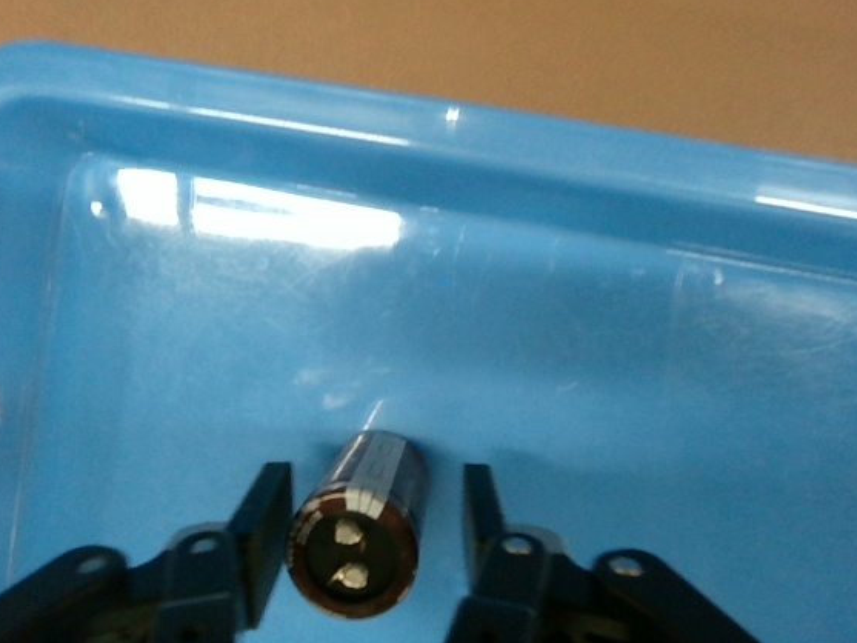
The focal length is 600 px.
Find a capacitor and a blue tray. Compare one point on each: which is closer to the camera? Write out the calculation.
Capacitor: pixel (363, 526), depth ≈ 12.7 cm
Blue tray: pixel (531, 303), depth ≈ 17.3 cm
Comparison: 12.7 < 17.3
Answer: capacitor
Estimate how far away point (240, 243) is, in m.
0.179
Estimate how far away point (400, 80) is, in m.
0.174
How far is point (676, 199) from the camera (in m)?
0.144
